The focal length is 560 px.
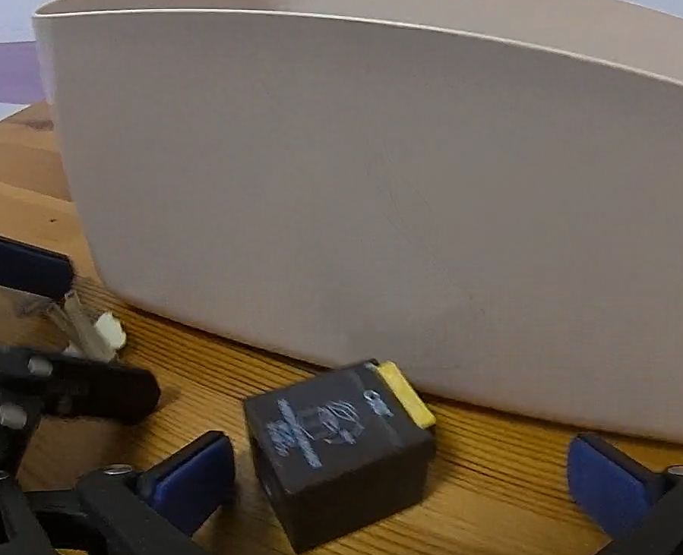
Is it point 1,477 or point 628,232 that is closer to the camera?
point 1,477

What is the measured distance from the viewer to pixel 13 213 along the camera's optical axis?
0.291m

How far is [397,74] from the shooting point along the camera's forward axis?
4.52 inches

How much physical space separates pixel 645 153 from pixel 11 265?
0.689 ft

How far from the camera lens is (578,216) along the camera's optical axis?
0.399 ft

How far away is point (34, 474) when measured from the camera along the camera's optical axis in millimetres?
158

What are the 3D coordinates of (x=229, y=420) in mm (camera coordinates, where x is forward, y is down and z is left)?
(179, 46, 37)

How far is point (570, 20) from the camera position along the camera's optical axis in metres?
0.267

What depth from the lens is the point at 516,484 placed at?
6.32 inches

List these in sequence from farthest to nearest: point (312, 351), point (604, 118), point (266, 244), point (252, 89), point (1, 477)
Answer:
point (312, 351), point (266, 244), point (252, 89), point (604, 118), point (1, 477)

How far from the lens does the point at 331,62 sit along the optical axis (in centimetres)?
11.8

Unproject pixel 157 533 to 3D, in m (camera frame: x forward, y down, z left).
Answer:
(0.072, 0.036, 0.027)

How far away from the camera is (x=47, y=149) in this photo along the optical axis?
36.5 cm

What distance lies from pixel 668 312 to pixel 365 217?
0.271 ft

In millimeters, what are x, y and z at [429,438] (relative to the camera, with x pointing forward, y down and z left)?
(136, 40, -22)

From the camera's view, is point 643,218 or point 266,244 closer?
point 643,218

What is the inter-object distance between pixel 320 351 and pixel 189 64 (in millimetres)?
99

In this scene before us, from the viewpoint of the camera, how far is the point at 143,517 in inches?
2.99

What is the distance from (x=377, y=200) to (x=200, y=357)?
10.1 cm

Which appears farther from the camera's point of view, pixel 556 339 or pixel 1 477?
pixel 556 339

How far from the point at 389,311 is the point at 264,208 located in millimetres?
46

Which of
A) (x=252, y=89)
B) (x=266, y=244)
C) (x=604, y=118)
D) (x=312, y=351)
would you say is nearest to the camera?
(x=604, y=118)

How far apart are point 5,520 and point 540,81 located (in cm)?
12.5
